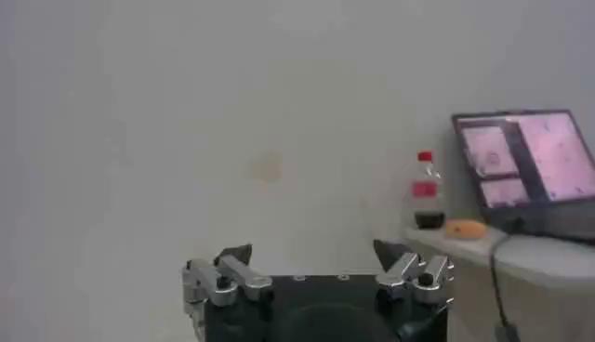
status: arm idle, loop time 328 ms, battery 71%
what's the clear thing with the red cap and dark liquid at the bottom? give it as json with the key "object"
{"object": "bottle"}
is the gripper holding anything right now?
no, it's empty
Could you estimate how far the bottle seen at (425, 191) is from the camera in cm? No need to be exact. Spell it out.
Sixty-five centimetres
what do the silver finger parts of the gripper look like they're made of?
they look like they're made of metal.
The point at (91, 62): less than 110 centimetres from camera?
Yes
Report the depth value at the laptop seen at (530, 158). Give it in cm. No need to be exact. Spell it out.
Seventy-three centimetres
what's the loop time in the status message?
328 ms
